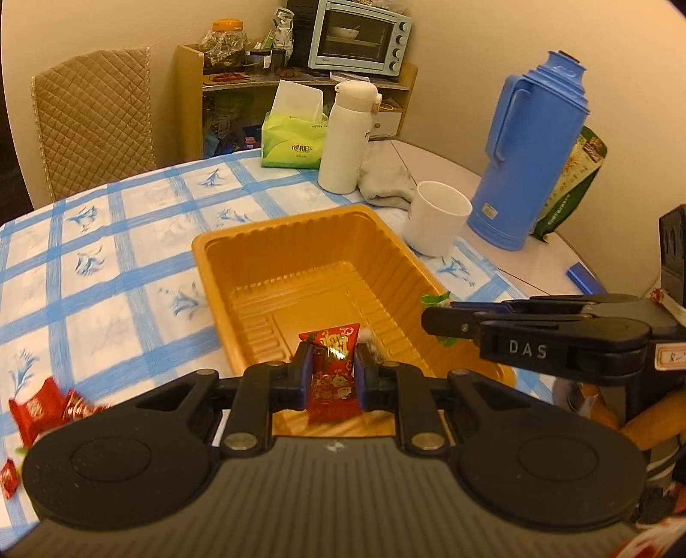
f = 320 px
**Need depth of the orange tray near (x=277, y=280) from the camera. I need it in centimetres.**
roughly 36.7 centimetres

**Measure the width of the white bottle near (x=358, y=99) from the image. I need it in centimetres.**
roughly 6.6 centimetres

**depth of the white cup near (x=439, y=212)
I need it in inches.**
roughly 15.4 inches

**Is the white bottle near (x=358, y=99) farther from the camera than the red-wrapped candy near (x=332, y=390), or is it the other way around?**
the white bottle

